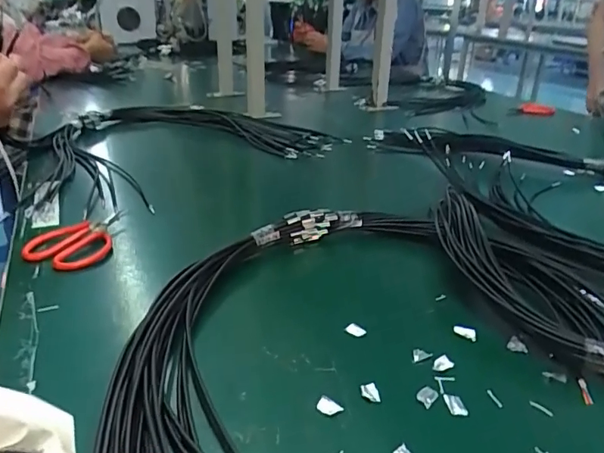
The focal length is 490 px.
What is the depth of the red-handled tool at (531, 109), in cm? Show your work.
Opposite edges: (509, 109), (555, 111)
Physical span across the view: about 11.7 cm
Span in pixels = sqrt((555 - 509)^2 + (111 - 109)^2) = 46 px
Distance from the camera = focal length * physical span / span in pixels = 490 * 11.7 / 46 = 124.6 cm
